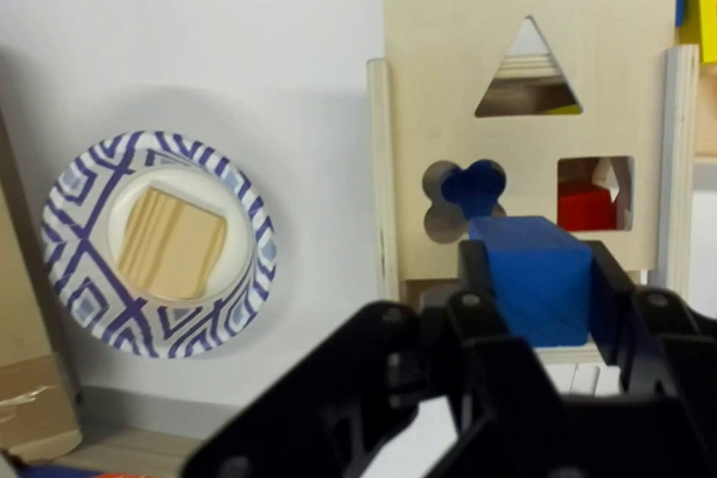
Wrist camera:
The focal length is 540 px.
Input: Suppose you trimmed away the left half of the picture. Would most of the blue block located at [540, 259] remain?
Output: yes
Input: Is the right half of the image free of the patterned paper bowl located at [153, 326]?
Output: yes
